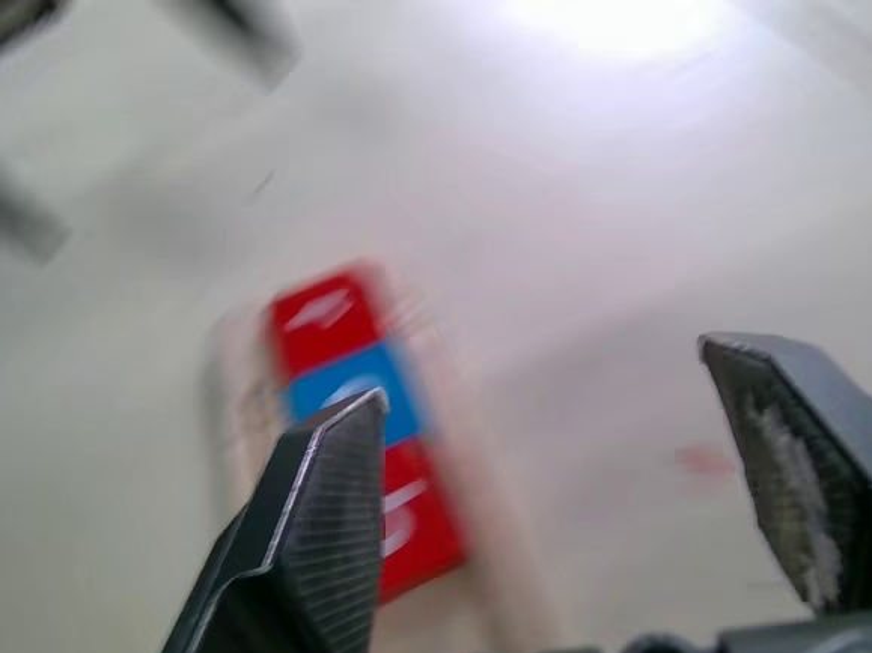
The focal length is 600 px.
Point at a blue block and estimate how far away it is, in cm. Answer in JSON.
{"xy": [366, 369], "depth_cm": 14.6}
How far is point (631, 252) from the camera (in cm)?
17.1
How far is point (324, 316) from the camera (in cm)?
15.5
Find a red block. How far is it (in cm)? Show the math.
Pixel: (326, 319)
Opposite edges: (272, 344), (376, 296)
Span in pixels = √((376 − 272)² + (344 − 296)²) = 115 px
True span ≈ 2.9 cm
Depth = focal length × true span / span in pixels = 600 × 2.9 / 115 = 15.1 cm
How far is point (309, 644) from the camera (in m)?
0.066
